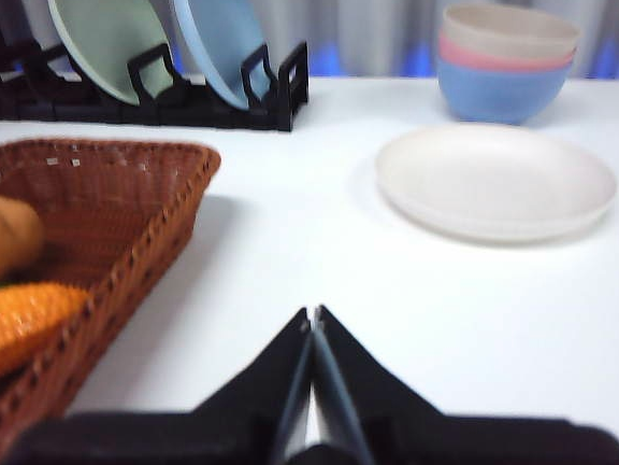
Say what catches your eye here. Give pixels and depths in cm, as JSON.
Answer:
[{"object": "white plate", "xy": [495, 179], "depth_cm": 46.8}, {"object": "corn", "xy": [10, 325], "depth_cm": 25.5}, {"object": "basket", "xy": [167, 223], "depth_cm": 31.0}]

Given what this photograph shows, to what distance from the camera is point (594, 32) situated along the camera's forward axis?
2.273 feet

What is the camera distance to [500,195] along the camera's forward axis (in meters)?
0.445

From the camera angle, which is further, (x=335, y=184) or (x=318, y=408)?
(x=335, y=184)

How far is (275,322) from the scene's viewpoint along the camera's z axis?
325mm

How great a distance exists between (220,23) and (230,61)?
0.166ft

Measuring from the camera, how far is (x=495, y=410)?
0.262 metres

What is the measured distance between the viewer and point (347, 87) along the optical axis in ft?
2.468

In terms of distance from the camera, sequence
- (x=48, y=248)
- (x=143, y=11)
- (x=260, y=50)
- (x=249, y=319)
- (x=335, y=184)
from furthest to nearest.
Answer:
(x=143, y=11), (x=260, y=50), (x=335, y=184), (x=48, y=248), (x=249, y=319)

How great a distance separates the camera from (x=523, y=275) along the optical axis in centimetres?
35.5

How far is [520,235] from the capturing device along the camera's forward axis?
14.53 inches

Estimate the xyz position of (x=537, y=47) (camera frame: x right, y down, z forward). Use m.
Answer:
(0.230, -0.186, 0.487)

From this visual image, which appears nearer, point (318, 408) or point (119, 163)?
point (318, 408)

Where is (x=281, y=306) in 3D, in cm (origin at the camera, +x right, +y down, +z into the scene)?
(-2.0, 5.1, 33.8)

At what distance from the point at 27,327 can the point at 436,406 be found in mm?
222

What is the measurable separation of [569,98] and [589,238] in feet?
1.189

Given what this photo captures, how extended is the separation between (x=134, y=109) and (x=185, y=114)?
69mm

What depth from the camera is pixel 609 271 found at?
0.355 m
